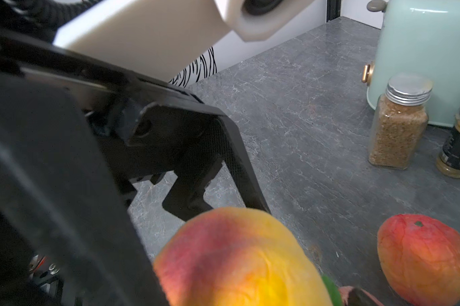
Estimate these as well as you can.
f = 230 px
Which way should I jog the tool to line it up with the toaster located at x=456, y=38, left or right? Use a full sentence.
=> Compared with the jaws, the toaster located at x=456, y=38 is off to the right.
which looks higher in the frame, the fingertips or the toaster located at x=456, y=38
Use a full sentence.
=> In the frame, the toaster located at x=456, y=38 appears higher than the fingertips.
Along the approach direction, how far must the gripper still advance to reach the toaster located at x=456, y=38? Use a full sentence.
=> The along-axis distance from the fingertips to the toaster located at x=456, y=38 works out to 218 mm.
